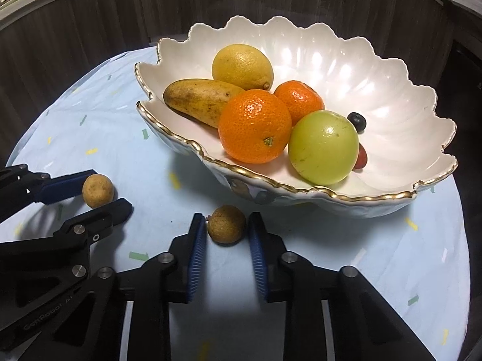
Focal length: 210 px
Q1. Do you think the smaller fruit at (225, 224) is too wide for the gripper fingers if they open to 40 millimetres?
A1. no

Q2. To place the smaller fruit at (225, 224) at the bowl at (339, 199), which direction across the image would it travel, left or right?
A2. right

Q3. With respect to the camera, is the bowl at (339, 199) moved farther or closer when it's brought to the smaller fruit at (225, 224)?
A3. farther

